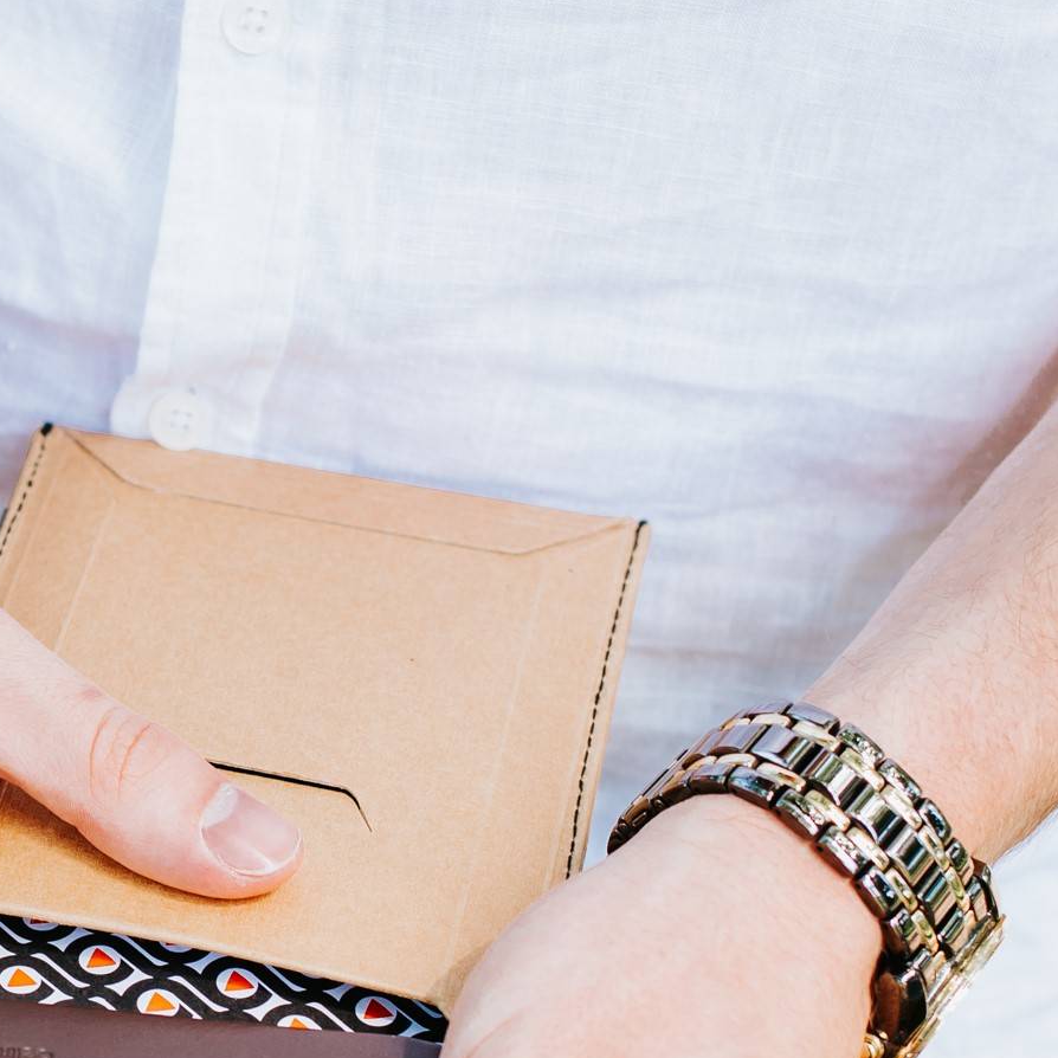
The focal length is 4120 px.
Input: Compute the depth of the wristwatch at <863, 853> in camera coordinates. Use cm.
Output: It's about 62.2 centimeters away.
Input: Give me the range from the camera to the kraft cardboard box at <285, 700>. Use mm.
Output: I'd estimate 680 millimeters.
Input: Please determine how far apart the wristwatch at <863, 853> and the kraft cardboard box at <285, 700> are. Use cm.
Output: Around 10.4 centimeters.
